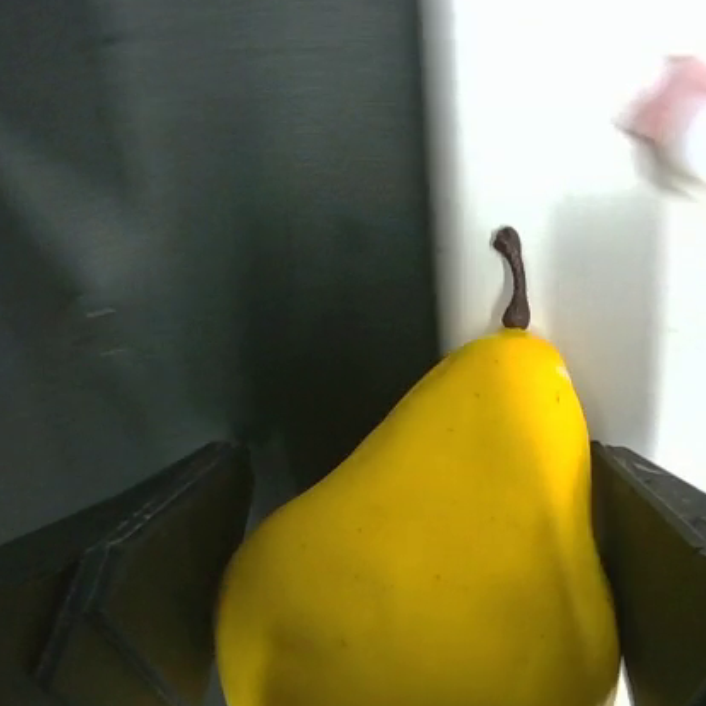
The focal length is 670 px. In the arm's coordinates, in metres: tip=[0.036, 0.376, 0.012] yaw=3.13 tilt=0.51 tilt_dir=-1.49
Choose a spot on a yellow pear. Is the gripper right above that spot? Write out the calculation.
Yellow pear: pixel (432, 469)
Spot straight below the gripper: (406, 448)
Offset right in the image ≈ 0.007 m
Offset up in the image ≈ 0.010 m, after correcting for the viewing angle (in raw pixels, the point is below the landing spot)
Image right, in the arm's axes = (cos(yaw), sin(yaw)) = (cos(3.13), sin(3.13)) = (-1.000, 0.012)
Image up, in the arm's axes = (-sin(yaw), cos(yaw)) = (-0.012, -1.000)
Move = offset right × image right + offset up × image up = 0.007 × (-1.000, 0.012) + 0.010 × (-0.012, -1.000) = (-0.007, -0.010) m
New position = tip + move = (0.036, 0.376) + (-0.007, -0.010) = (0.029, 0.366) m
Length of the move = √((-0.007)² + (-0.010)²) = 0.012 m
Lined up (within 0.02 m)? 0.012 < 0.02, so yes
